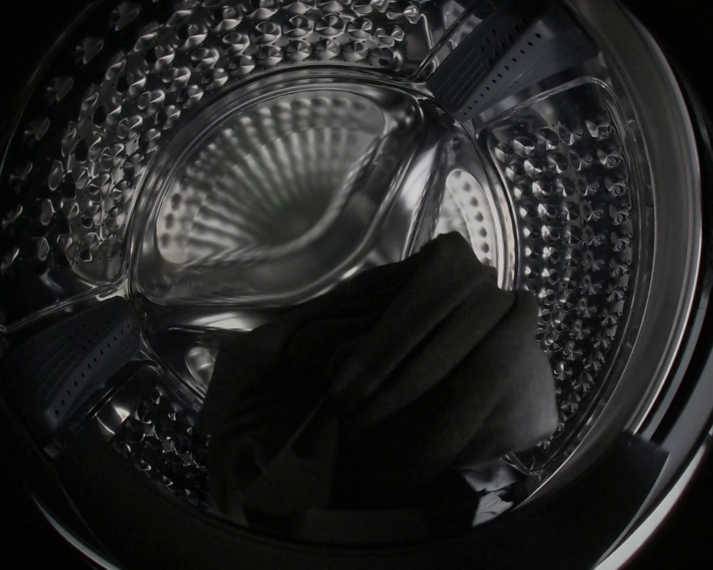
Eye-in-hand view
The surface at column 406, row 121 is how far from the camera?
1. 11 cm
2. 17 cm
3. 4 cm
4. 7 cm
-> 2
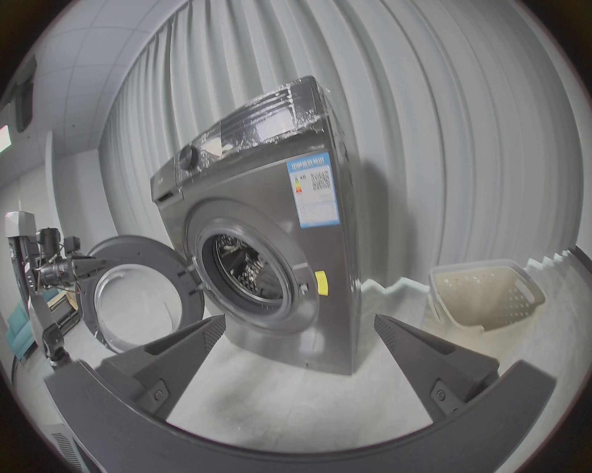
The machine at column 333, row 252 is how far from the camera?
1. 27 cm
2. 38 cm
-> 1
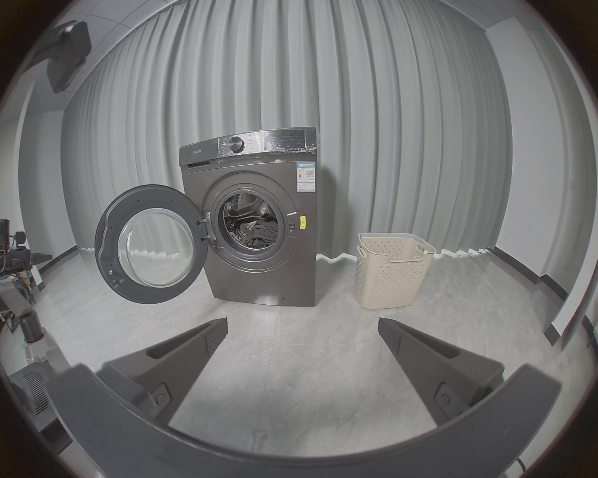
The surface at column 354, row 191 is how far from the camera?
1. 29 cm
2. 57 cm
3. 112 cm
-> 3
